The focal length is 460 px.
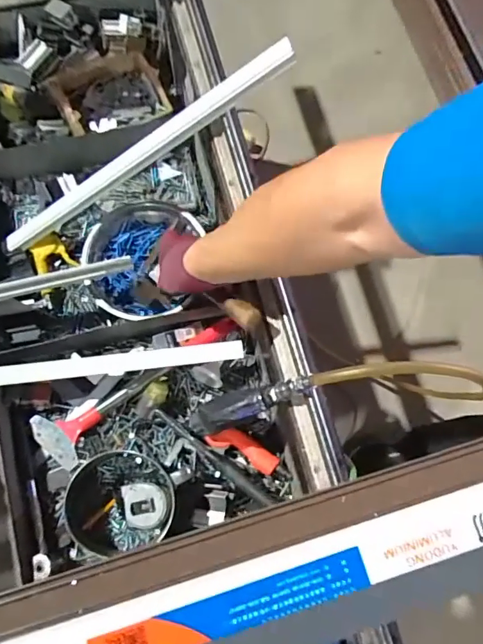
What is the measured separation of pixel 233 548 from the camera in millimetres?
297

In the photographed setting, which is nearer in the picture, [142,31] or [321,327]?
[142,31]

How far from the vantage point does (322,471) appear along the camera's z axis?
0.545 m

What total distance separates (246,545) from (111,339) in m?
0.517

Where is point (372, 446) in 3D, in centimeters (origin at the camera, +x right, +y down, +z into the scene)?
(34.2, 32.9, 119.2)

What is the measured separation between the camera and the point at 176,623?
236mm

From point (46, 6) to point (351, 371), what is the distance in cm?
85.6

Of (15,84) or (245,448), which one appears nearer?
(245,448)

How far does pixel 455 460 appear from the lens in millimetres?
333

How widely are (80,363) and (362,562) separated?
1.750 feet

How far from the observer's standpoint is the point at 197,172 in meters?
0.884

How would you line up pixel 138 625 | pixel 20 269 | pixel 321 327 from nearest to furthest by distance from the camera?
pixel 138 625
pixel 20 269
pixel 321 327

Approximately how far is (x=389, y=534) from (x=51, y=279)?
23.95 inches

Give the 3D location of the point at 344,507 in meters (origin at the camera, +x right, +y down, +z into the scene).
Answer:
(0.072, 0.131, 0.315)

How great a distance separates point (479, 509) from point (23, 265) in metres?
0.765

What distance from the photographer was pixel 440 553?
0.257 m

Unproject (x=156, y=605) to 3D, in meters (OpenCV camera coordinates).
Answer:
(-0.048, 0.158, 0.244)

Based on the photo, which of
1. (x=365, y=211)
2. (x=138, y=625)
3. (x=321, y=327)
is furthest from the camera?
(x=321, y=327)

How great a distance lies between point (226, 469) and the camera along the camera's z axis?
0.676 metres

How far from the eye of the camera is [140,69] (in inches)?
34.24

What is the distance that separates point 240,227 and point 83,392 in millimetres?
417

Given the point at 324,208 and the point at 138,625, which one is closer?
the point at 138,625

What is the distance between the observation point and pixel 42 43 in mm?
868
